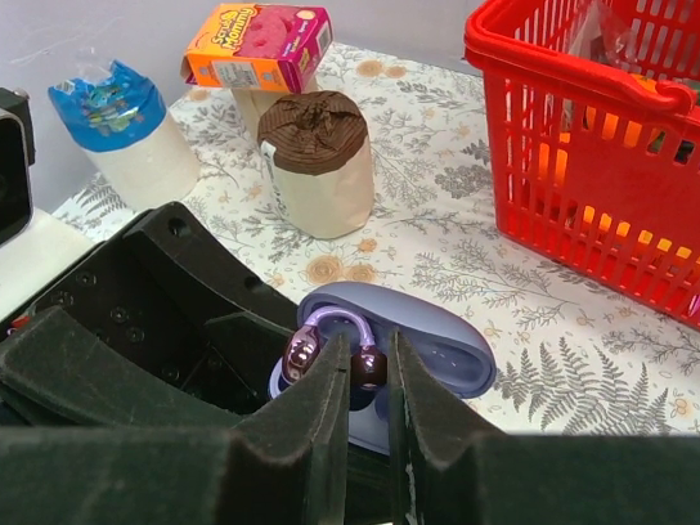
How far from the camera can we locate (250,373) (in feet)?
0.604

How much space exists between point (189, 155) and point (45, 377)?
563 mm

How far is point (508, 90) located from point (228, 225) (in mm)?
363

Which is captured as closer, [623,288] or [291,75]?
[623,288]

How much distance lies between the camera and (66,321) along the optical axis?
5.29 inches

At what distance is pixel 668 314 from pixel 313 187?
361 millimetres

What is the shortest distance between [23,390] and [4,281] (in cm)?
4.6

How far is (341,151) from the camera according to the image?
1.599ft

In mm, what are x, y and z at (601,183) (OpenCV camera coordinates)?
(194, -61, 382)

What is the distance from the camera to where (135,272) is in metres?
0.171

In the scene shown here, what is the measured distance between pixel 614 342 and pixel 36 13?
29.28 inches

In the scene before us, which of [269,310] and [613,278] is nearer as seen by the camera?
[269,310]

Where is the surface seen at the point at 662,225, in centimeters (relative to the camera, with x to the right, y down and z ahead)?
(23.8, -2.8, 37.3)

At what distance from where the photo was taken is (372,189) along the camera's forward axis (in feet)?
1.867

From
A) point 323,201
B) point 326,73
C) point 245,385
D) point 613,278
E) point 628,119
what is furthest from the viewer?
point 326,73

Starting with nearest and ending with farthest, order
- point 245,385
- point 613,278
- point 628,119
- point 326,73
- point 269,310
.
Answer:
1. point 269,310
2. point 245,385
3. point 628,119
4. point 613,278
5. point 326,73

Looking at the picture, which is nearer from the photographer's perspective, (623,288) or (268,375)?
(268,375)

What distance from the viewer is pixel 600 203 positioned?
0.398 m

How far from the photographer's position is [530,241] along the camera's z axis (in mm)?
506

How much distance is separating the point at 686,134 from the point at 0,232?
1.121 ft

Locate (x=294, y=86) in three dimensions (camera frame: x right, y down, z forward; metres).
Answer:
(-0.060, -0.188, 0.552)

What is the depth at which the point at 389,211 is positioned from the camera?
0.586 metres

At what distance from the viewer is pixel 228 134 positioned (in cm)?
71.1
